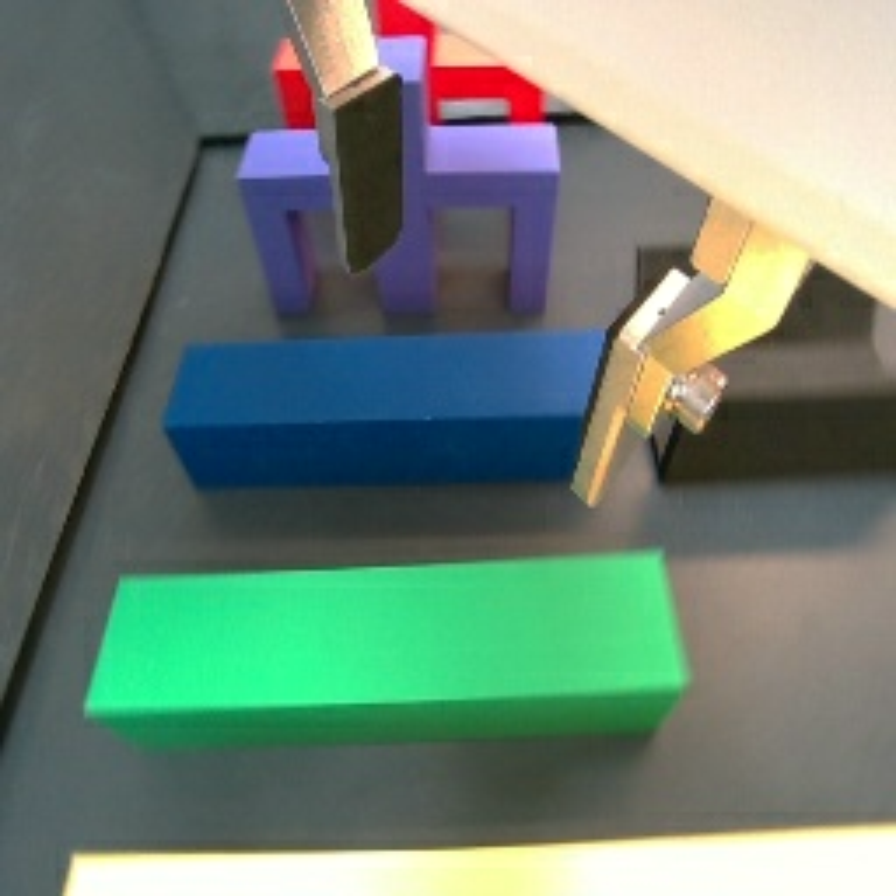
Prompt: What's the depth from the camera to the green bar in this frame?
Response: Approx. 7.2 inches.

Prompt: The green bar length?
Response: Approx. 7.7 inches.

